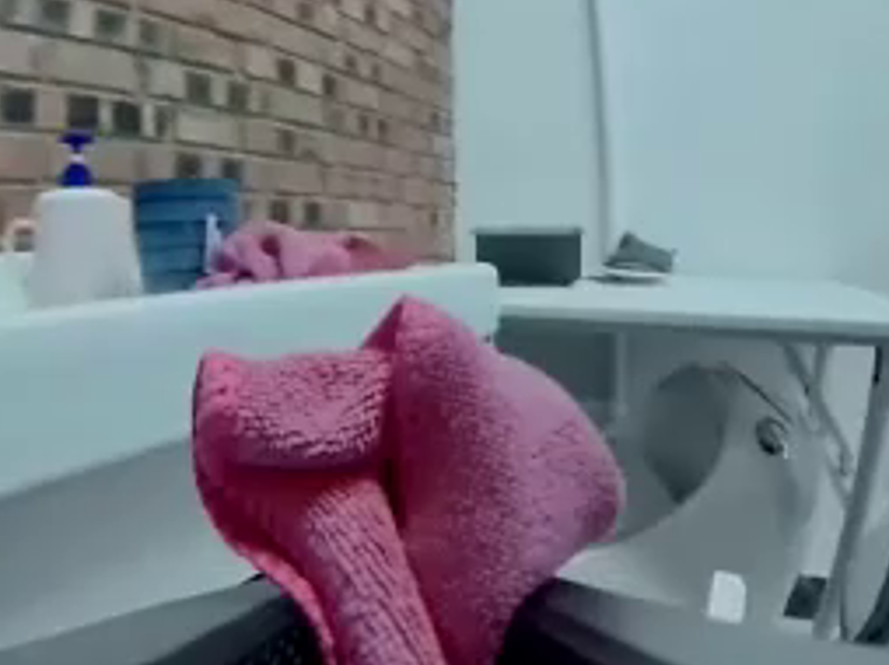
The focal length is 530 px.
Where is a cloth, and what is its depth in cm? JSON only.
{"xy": [267, 250], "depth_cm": 30.4}
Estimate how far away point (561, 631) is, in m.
0.071
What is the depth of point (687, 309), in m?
0.498
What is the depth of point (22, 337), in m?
0.127
